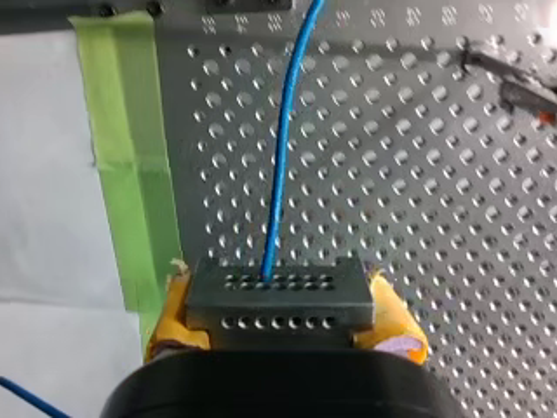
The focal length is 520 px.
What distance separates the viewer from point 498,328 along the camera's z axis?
1.250 ft

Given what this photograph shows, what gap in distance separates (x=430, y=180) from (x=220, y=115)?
14.4 cm

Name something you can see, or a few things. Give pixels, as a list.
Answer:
- connector (277, 291)

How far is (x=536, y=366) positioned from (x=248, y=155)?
10.42 inches

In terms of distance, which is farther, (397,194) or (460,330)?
(460,330)

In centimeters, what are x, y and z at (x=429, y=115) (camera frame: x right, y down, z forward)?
(9.3, -5.7, 32.8)

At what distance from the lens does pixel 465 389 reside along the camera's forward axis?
1.327ft

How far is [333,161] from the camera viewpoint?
345 mm

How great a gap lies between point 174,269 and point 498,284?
0.760 ft

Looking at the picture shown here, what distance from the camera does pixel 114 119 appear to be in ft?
1.139

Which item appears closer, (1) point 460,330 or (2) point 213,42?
(2) point 213,42

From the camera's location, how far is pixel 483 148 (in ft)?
1.091

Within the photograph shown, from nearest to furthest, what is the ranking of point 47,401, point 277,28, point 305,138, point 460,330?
point 277,28 → point 305,138 → point 460,330 → point 47,401

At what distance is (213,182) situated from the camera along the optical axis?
357mm

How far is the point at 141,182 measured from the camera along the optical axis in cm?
36.2

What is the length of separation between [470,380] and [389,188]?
175mm

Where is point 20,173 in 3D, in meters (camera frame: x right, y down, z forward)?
(-0.182, -0.025, 0.370)

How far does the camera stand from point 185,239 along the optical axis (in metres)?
0.376
